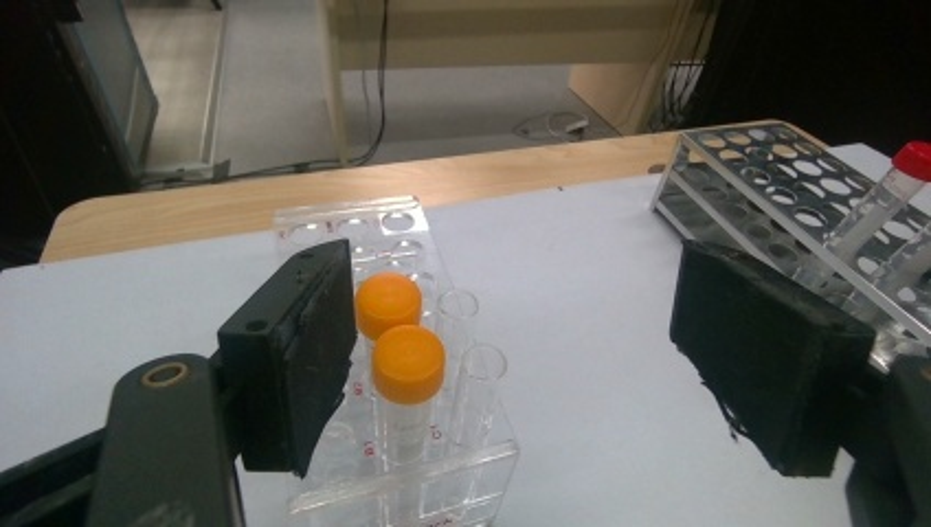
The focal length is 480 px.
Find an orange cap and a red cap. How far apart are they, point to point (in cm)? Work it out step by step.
Orange cap: pixel (409, 356), depth: about 13.4 cm
Red cap: pixel (912, 159), depth: about 23.2 cm
Gap across the image: about 24.7 cm
Depth gap = 23.2 - 13.4 = 9.8 cm
Distance = sqrt(gap across the image^2 + depth gap^2) = sqrt(24.7^2 + 9.8^2) = 26.6 cm
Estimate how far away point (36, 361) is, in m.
0.26
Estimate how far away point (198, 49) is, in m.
2.31
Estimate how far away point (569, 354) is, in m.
0.29
